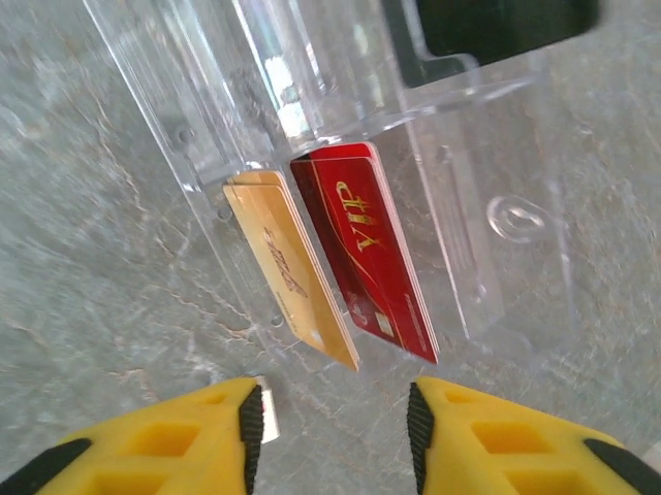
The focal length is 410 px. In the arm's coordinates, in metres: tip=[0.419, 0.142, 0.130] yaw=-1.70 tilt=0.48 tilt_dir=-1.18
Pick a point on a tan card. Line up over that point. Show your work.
Tan card: at (279, 242)
Spot straight below the gripper: (239, 270)
Gap right in the image ≈ 0.009 m
Gap up in the image ≈ 0.020 m
Image right, in the arm's axes = (cos(yaw), sin(yaw)) = (cos(-1.70), sin(-1.70)) = (-0.129, -0.992)
Image up, in the arm's axes = (-sin(yaw), cos(yaw)) = (0.992, -0.129)
Move = gap right × image right + gap up × image up = 0.009 × (-0.129, -0.992) + 0.020 × (0.992, -0.129) = (0.019, -0.012) m
New position = tip + move = (0.419, 0.142) + (0.019, -0.012) = (0.438, 0.130) m
Distance to move = √(0.019² + (-0.012)²) = 0.022 m
Lined up before the move (within 0.02 m)? 0.022 ≥ 0.02, so no
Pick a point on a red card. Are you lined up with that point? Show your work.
Red card: at (343, 185)
Spot straight below the gripper: (239, 270)
Gap right in the image ≈ 0.028 m
Gap up in the image ≈ 0.044 m
Image right, in the arm's axes = (cos(yaw), sin(yaw)) = (cos(-1.70), sin(-1.70)) = (-0.129, -0.992)
Image up, in the arm's axes = (-sin(yaw), cos(yaw)) = (0.992, -0.129)
Move = gap right × image right + gap up × image up = 0.028 × (-0.129, -0.992) + 0.044 × (0.992, -0.129) = (0.040, -0.033) m
New position = tip + move = (0.419, 0.142) + (0.040, -0.033) = (0.459, 0.109) m
Distance to move = √(0.040² + (-0.033)²) = 0.052 m
Lined up (within 0.02 m)? 0.052 ≥ 0.02, so no
